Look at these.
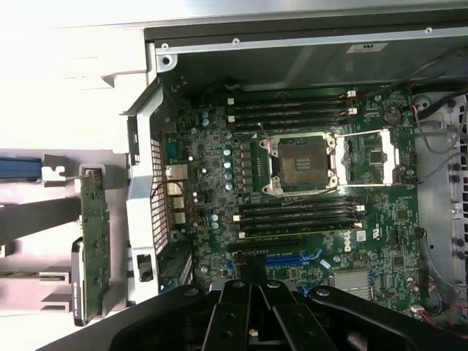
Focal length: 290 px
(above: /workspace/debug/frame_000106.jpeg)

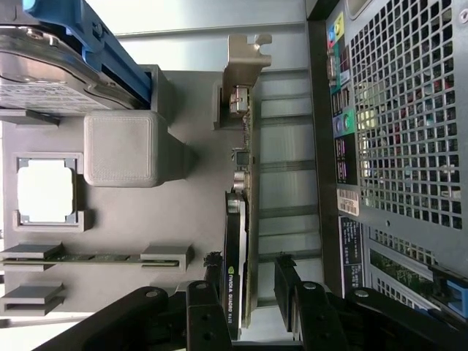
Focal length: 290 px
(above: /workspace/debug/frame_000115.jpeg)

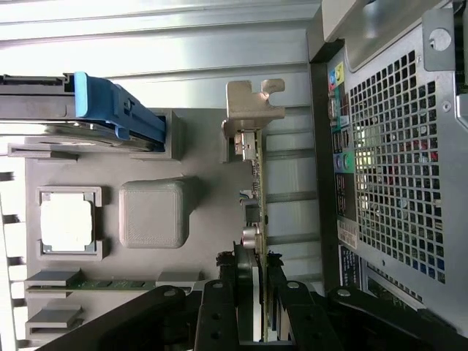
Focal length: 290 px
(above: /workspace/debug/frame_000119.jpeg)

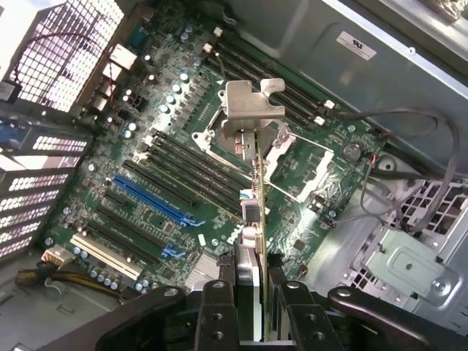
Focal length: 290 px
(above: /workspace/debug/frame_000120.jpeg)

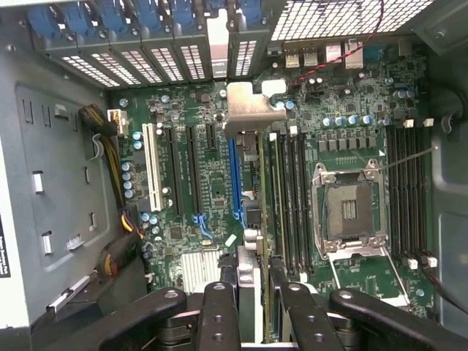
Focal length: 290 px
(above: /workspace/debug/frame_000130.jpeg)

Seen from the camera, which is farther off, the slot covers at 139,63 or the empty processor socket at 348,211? The empty processor socket.
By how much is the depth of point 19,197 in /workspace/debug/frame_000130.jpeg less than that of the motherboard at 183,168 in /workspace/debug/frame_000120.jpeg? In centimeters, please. 16.8 cm.
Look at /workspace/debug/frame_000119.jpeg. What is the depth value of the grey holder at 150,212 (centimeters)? 12.3 cm.
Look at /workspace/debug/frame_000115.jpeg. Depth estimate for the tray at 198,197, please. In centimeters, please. 24.7 cm.
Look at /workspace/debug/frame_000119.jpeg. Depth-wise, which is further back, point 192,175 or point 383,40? Point 192,175.
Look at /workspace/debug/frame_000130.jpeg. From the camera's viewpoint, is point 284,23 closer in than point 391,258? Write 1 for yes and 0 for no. 1
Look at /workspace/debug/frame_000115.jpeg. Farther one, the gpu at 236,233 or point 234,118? Point 234,118.
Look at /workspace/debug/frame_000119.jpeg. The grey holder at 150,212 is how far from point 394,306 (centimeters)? 9.7 cm.
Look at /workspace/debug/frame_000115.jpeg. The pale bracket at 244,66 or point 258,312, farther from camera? Point 258,312.
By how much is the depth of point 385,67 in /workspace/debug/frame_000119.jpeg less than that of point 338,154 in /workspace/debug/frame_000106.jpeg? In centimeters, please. 18.1 cm.
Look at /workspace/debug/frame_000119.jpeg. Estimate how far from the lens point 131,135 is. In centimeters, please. 16.4 cm.
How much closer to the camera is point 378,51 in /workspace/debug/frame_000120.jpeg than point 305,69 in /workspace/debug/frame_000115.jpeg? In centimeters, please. 4.1 cm.
